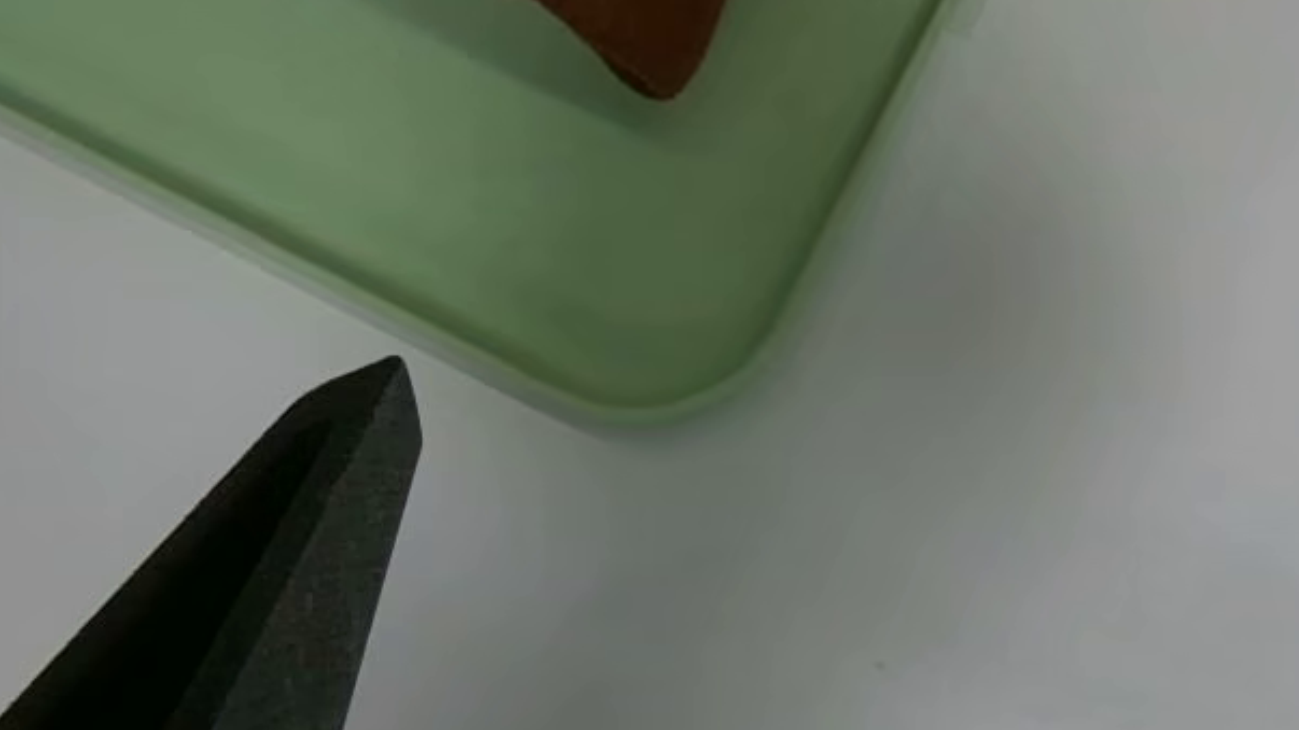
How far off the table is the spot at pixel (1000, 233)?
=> Relative to the table, the height of the spot at pixel (1000, 233) is 0 mm.
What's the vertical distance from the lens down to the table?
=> The camera is 292 mm above the table.
